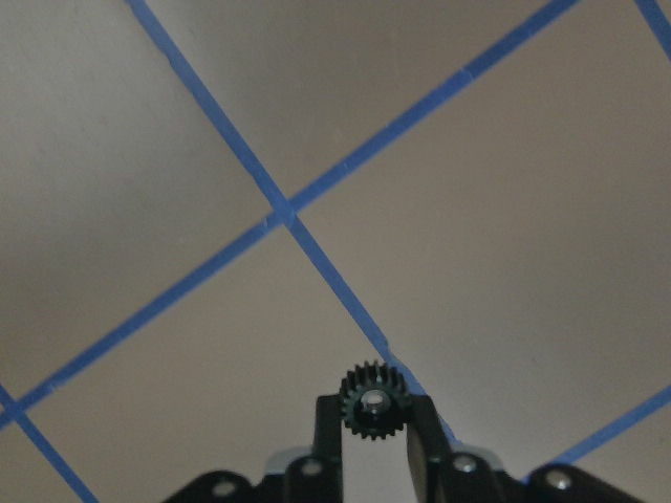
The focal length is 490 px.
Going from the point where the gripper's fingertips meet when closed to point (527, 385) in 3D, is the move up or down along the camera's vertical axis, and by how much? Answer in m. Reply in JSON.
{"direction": "down", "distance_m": 0.029}

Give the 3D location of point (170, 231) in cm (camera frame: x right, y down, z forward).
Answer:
(-10.7, -1.3, 31.3)

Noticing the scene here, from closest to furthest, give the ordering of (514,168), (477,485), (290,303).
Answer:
(477,485)
(514,168)
(290,303)

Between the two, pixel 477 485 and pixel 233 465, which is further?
pixel 233 465

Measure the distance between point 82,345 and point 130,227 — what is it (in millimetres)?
89

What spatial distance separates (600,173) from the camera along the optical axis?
0.29 m

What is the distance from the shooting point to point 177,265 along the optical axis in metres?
0.32

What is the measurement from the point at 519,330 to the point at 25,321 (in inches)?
12.89

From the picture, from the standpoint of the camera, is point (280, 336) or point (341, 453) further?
point (280, 336)

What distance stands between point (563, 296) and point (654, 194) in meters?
0.08

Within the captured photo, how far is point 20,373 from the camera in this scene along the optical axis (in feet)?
1.10

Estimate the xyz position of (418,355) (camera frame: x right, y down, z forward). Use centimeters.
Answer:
(5.3, 6.8, 31.6)

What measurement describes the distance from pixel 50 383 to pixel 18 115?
179 mm

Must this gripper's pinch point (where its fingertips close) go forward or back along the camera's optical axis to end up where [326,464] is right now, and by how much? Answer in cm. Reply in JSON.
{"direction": "back", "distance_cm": 4.5}

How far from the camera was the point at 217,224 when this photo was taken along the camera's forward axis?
1.019ft

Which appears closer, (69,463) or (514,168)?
(514,168)

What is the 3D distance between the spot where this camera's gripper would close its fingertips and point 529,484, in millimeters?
64

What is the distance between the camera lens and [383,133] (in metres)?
0.29

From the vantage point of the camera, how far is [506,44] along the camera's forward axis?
283 mm

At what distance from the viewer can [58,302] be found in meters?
0.33

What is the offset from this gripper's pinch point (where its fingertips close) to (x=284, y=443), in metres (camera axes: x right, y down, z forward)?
(-0.048, 0.073, 0.172)

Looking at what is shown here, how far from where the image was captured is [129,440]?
339mm

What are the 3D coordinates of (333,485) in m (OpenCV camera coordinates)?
(-0.001, 0.052, 0.107)

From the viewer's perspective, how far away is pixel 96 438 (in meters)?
0.34

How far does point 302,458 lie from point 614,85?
279mm

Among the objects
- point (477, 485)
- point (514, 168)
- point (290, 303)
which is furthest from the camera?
point (290, 303)

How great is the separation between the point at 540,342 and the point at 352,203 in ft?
0.49
